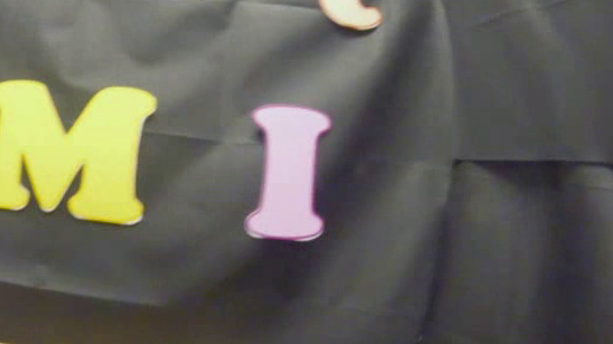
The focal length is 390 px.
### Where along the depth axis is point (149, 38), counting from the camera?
0.730 m.

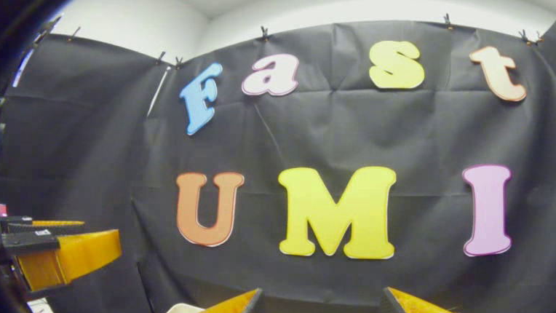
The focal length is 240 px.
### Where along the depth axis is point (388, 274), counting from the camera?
0.541 m.

